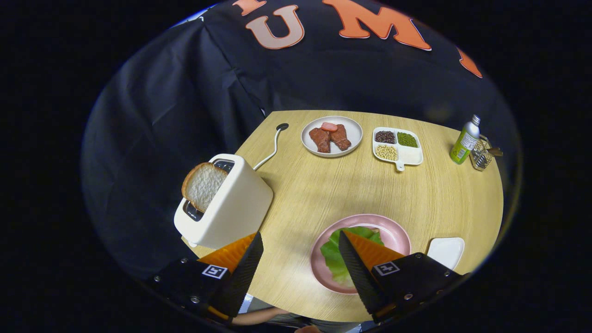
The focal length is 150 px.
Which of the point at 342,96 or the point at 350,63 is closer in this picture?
the point at 350,63

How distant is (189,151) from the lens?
2.177ft

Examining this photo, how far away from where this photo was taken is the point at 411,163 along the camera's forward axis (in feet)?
1.07

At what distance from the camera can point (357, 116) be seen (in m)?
0.54

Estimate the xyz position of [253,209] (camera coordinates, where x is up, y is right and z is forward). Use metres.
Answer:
(-0.093, -0.103, 0.315)

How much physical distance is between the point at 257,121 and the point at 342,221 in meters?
0.91

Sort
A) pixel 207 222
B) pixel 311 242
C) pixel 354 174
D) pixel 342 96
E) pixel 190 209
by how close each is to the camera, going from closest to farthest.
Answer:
pixel 207 222 < pixel 190 209 < pixel 311 242 < pixel 354 174 < pixel 342 96

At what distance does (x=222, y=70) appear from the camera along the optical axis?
0.62m

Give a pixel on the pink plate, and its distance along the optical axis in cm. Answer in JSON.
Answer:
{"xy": [397, 236], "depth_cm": 23.3}

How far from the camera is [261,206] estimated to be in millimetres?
339

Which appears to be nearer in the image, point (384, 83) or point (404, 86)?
point (404, 86)

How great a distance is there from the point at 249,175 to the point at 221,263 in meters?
0.23

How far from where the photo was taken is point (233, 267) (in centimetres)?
7.4

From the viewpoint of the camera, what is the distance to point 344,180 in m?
0.38

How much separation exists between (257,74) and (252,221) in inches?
35.64

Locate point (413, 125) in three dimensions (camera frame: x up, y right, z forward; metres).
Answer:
(0.203, 0.425, 0.429)

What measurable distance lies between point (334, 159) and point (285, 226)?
0.820 feet

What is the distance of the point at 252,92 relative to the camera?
2.602 feet
